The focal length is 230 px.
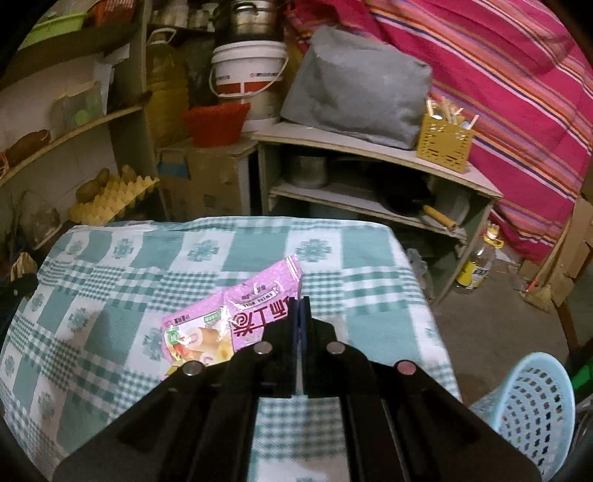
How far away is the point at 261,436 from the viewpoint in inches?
5.49

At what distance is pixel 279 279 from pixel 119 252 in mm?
330

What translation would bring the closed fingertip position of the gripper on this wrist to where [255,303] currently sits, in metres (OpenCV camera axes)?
(-0.027, 0.001, 0.007)

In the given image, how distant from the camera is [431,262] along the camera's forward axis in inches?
33.32

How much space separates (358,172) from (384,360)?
2.610ft

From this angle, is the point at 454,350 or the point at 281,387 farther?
the point at 454,350

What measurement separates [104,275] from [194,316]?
0.844 feet

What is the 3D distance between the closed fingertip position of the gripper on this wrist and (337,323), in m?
0.124

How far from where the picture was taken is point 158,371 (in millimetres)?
173

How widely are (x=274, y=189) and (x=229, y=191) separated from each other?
19.3 cm

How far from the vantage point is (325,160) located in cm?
72.5

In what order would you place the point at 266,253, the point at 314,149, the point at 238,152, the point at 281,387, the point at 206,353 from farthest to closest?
the point at 314,149 → the point at 238,152 → the point at 266,253 → the point at 206,353 → the point at 281,387

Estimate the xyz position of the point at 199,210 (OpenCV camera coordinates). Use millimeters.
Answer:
(-321, -108, 694)

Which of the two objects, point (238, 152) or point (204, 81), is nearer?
point (238, 152)

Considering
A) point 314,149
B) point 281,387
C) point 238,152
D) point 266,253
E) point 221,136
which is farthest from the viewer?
point 314,149

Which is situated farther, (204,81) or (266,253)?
(204,81)

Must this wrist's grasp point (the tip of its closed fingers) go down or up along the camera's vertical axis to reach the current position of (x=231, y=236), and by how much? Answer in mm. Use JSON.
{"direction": "up", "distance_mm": 47}

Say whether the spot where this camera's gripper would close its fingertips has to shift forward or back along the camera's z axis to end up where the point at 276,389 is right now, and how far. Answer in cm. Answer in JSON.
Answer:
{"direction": "back", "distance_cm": 6.3}

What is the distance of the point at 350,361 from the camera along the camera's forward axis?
71 millimetres

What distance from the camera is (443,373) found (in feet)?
0.572

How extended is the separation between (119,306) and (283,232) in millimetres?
265

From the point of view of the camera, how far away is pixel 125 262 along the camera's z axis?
286mm

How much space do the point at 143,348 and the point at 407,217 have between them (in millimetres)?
721

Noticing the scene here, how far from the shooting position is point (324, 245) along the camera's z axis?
32.9 centimetres

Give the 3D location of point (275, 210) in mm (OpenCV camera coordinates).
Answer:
(-75, -116, 793)

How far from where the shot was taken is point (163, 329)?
5.71 inches

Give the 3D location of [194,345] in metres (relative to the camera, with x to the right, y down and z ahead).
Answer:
(-0.070, 0.069, 0.133)
